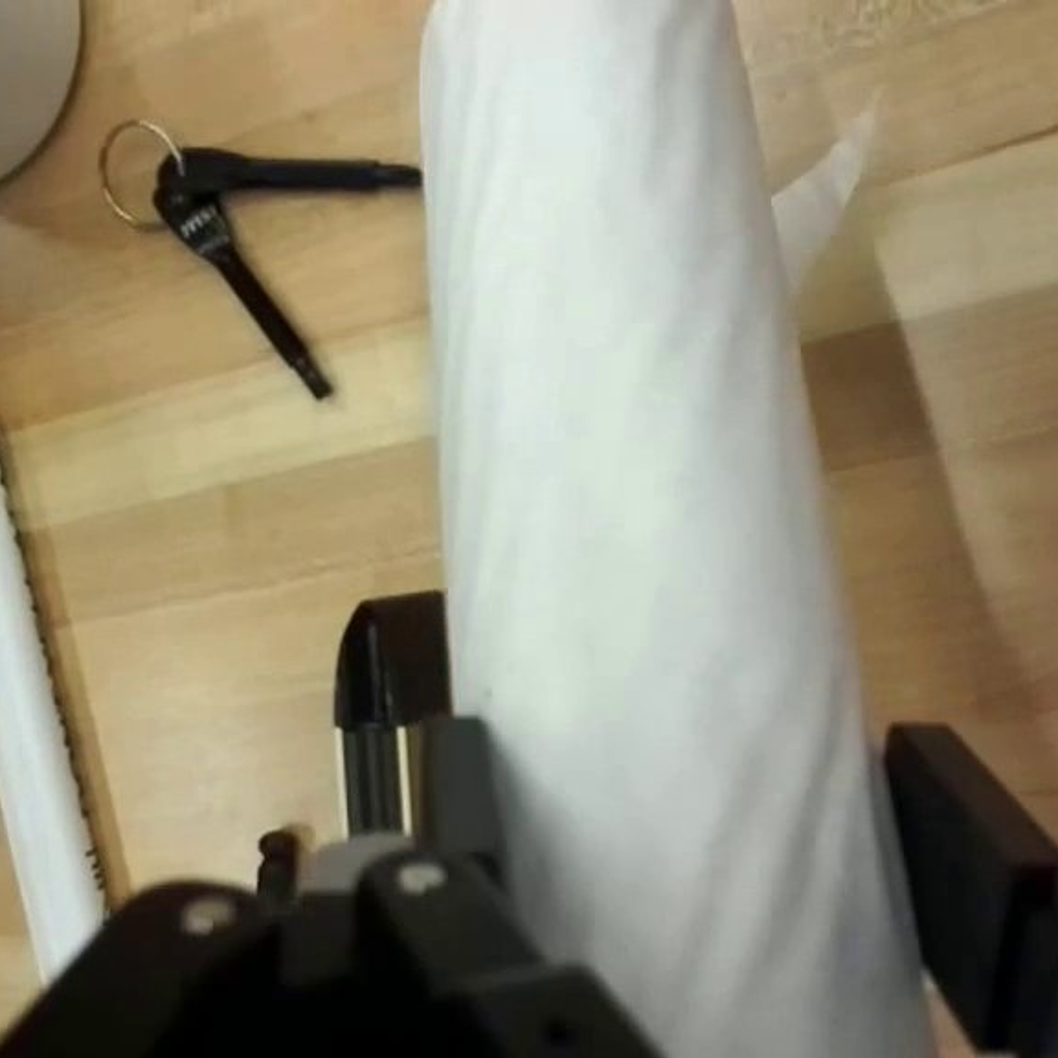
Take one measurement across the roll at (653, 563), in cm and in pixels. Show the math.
Real size ≈ 4.6 cm
Edges: (445, 580), (833, 549)
Size in pixels = √((833 − 445)² + (580 − 549)²) = 389 px
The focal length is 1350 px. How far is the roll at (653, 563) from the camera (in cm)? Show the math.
Depth = focal length × real size ÷ size in pixels = 1350 × 4.6 ÷ 389 = 16.0 cm
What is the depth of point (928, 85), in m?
0.260
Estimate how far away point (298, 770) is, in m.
0.332
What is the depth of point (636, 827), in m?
0.142
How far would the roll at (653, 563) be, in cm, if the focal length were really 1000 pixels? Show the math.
Depth = focal length × real size ÷ size in pixels = 1000 × 4.6 ÷ 389 = 11.8 cm
